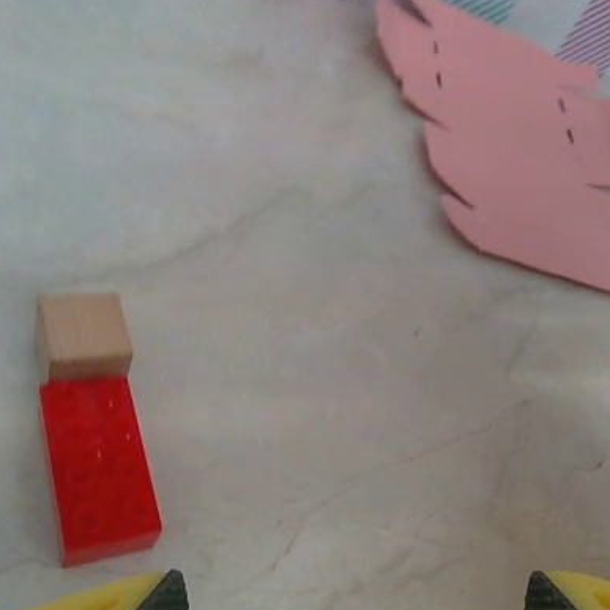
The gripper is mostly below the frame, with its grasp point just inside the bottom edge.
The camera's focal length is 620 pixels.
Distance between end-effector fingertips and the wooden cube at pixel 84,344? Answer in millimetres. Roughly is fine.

172

